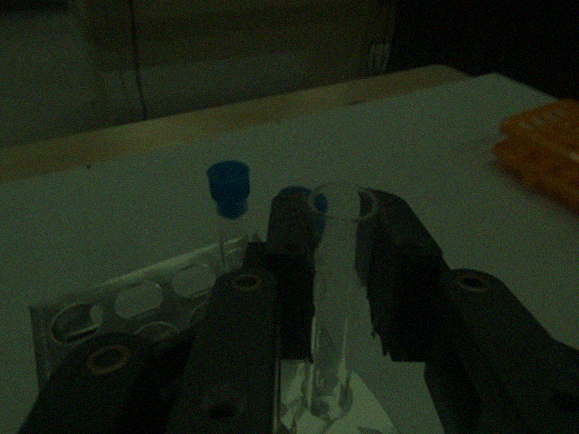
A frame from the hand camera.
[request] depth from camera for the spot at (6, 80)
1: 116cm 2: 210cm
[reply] 2
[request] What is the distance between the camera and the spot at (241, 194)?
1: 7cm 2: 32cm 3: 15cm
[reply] 3
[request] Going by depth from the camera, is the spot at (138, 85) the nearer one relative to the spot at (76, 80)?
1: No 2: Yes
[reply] 2
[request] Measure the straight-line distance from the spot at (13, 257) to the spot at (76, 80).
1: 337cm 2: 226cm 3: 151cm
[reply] 2
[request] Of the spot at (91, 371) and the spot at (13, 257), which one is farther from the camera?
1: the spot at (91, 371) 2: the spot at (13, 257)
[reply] 2
